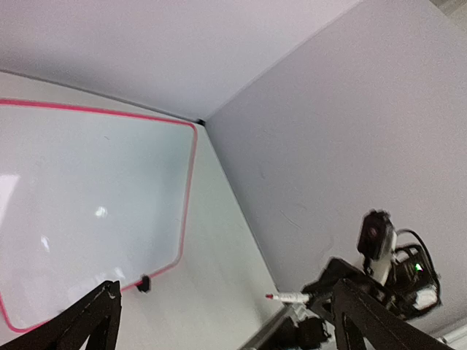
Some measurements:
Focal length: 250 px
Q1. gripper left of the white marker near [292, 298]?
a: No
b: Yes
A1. b: Yes

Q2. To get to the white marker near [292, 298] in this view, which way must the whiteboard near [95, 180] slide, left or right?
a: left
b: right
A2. b: right

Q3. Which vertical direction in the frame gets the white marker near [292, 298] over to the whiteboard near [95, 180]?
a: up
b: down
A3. a: up

